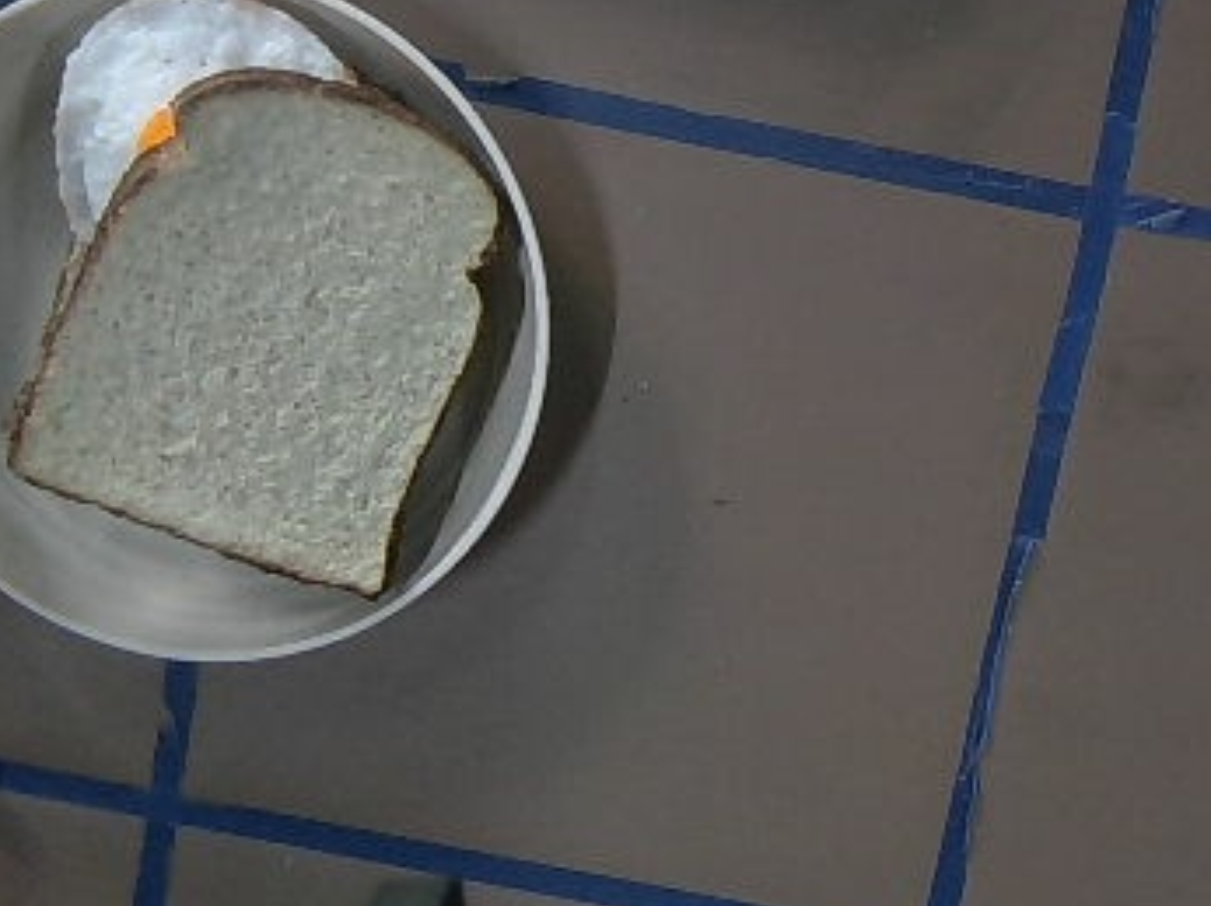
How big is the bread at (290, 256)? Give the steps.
Real size ~ 13.8 cm
Edge pixels: (185, 536), (356, 85)
Apparent size = sqrt((356 - 185)**2 + (536 - 85)**2) = 482 px
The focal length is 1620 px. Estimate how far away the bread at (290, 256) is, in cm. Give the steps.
Distance from the camera = focal length * real size / apparent size = 1620 * 13.8 / 482 = 46.4 cm
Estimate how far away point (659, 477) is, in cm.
49.0
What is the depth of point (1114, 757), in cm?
49.7
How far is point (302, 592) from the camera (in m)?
0.49
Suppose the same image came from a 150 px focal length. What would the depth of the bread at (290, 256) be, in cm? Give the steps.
Distance from the camera = focal length * real size / apparent size = 150 * 13.8 / 482 = 4.3 cm
